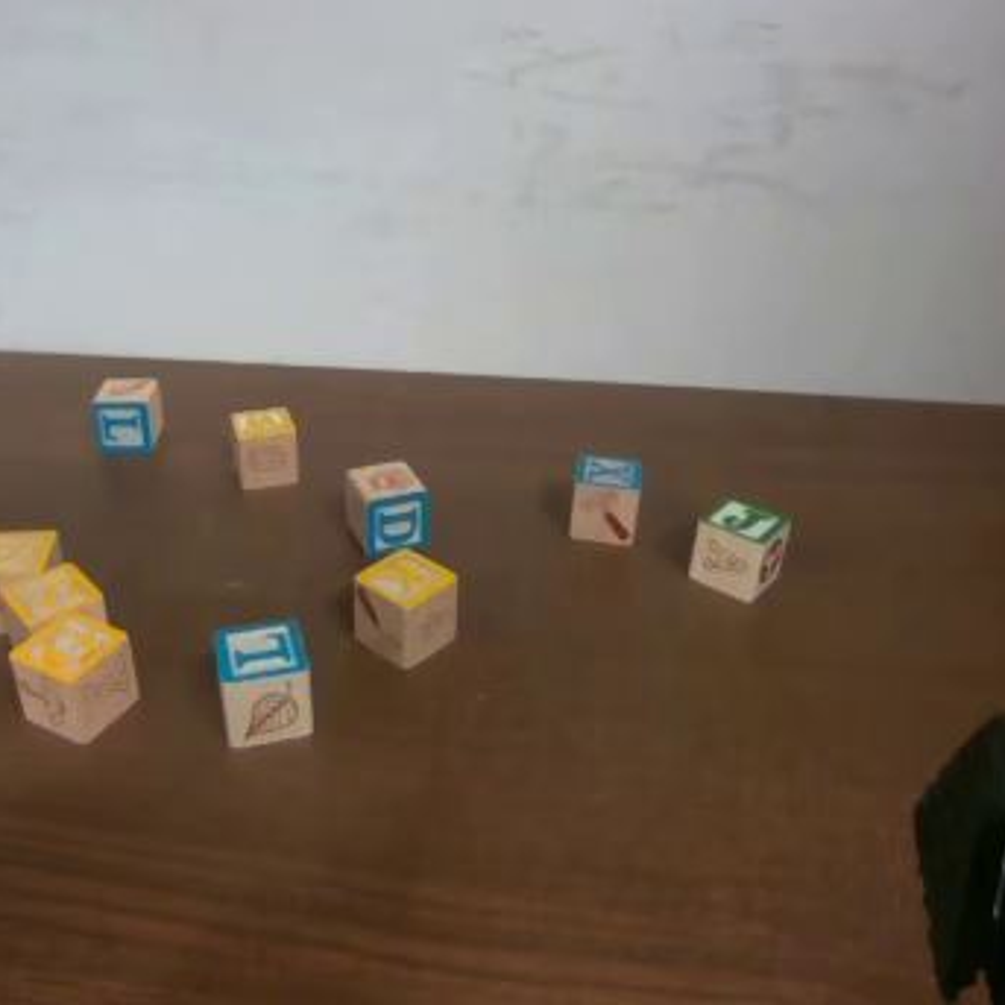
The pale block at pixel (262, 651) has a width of 30 mm.
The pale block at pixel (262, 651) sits 332 mm from the camera.
